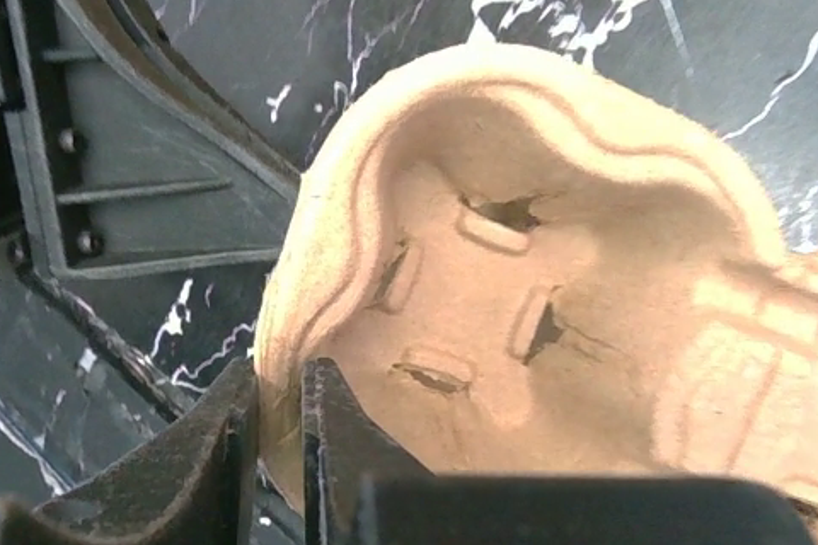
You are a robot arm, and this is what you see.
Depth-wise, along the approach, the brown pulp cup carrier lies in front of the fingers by 3 cm.
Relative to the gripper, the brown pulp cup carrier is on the right.
